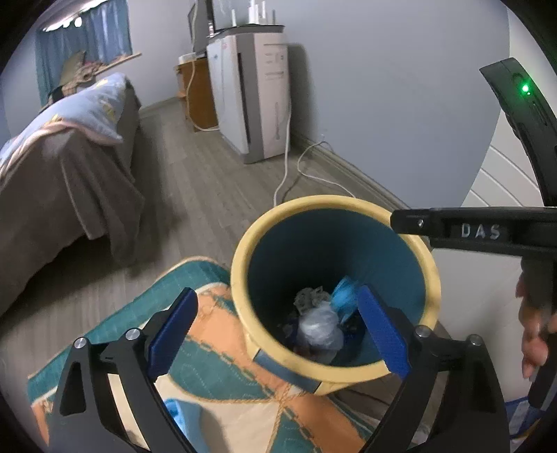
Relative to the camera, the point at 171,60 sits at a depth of 185.7 centimeters.
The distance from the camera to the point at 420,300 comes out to 22.1 centimeters.
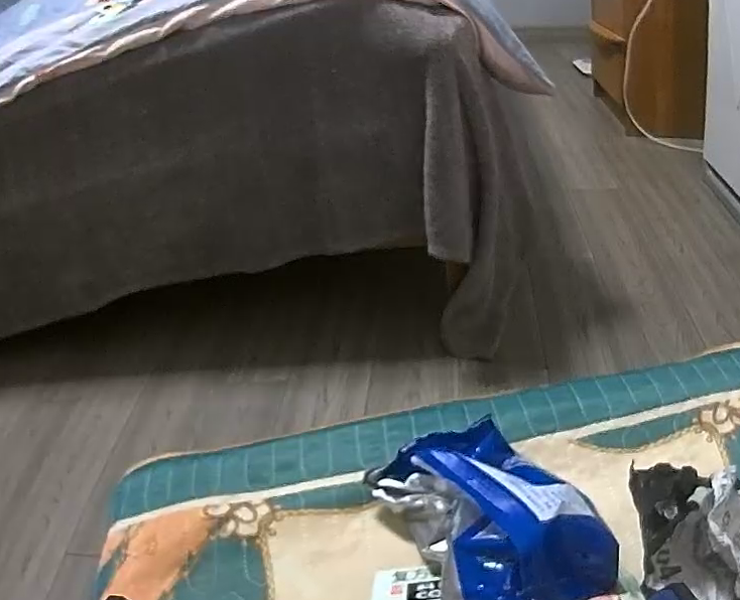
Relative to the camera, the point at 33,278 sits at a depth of 93.5 centimeters.
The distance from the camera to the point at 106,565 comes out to 35.8 centimeters.
